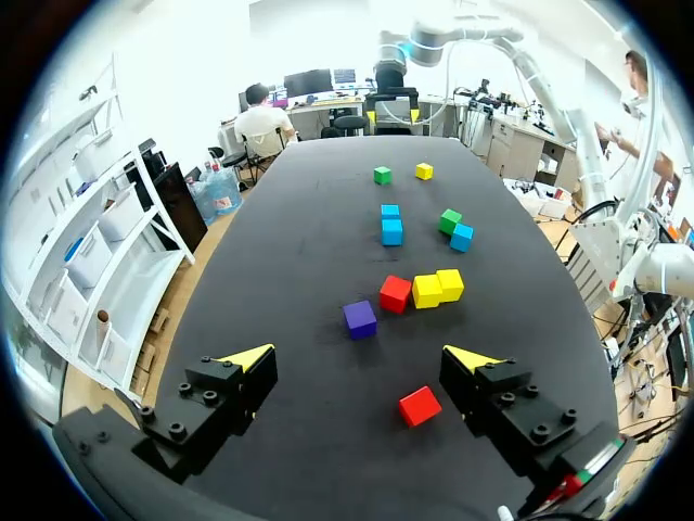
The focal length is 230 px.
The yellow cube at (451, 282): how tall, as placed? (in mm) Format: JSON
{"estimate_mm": 29}

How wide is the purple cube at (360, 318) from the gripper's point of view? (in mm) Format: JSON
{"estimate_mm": 31}

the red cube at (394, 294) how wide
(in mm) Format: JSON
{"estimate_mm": 33}

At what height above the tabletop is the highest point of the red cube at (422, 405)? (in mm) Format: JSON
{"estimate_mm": 29}

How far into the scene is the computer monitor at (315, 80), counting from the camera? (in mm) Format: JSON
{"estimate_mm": 2114}

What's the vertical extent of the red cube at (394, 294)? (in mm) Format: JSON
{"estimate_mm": 29}

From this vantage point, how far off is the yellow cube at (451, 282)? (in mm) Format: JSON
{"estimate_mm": 269}

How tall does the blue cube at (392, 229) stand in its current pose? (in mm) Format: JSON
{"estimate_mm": 30}

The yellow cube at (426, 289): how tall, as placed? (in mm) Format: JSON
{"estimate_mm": 29}

